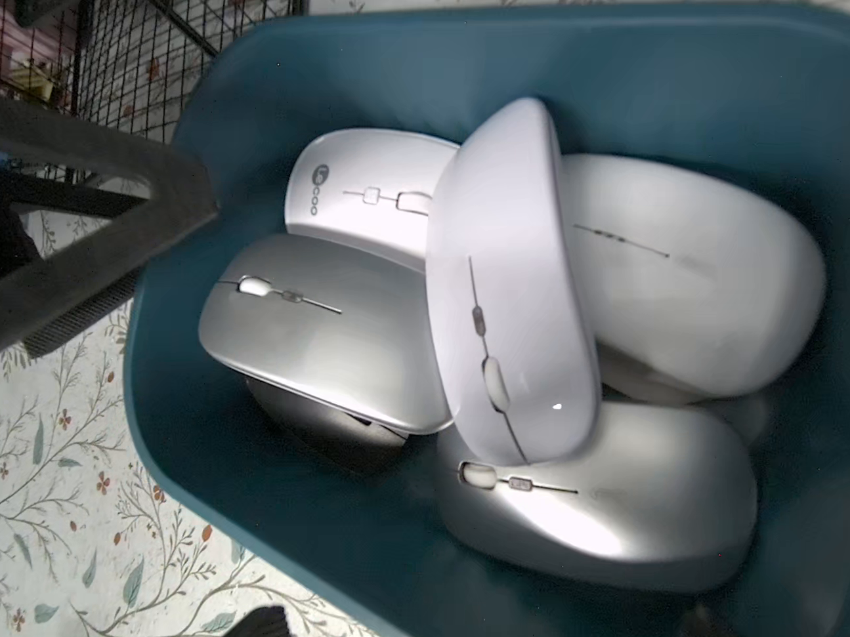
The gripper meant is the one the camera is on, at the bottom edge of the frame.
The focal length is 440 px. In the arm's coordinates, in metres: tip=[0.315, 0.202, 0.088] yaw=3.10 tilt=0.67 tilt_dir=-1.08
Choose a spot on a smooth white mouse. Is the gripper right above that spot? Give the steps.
Smooth white mouse: at (517, 365)
Spot straight below the gripper: (552, 561)
Offset right in the picture ≈ -0.003 m
Offset up in the picture ≈ 0.058 m
Picture right, in the arm's axes = (cos(yaw), sin(yaw)) = (cos(3.10), sin(3.10)) = (-0.999, 0.042)
Picture up, in the arm's axes = (-sin(yaw), cos(yaw)) = (-0.042, -0.999)
Move = offset right * picture right + offset up * picture up = -0.003 * (-0.999, 0.042) + 0.058 * (-0.042, -0.999) = (0.001, -0.058) m
New position = tip + move = (0.315, 0.202) + (0.001, -0.058) = (0.316, 0.144) m
Length of the move = sqrt(0.001^2 + (-0.058)^2) = 0.058 m
Lined up (within 0.02 m)? 0.058 >= 0.02, so no
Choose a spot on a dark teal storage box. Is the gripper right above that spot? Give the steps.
Dark teal storage box: at (776, 97)
Spot straight below the gripper: (552, 561)
Offset right in the picture ≈ 0.064 m
Offset up in the picture ≈ 0.117 m
Picture right, in the arm's axes = (cos(yaw), sin(yaw)) = (cos(3.10), sin(3.10)) = (-0.999, 0.042)
Picture up, in the arm's axes = (-sin(yaw), cos(yaw)) = (-0.042, -0.999)
Move = offset right * picture right + offset up * picture up = 0.064 * (-0.999, 0.042) + 0.117 * (-0.042, -0.999) = (-0.069, -0.114) m
New position = tip + move = (0.315, 0.202) + (-0.069, -0.114) = (0.246, 0.088) m
Length of the move = sqrt((-0.069)^2 + (-0.114)^2) = 0.133 m
Lined up (within 0.02 m)? 0.133 >= 0.02, so no
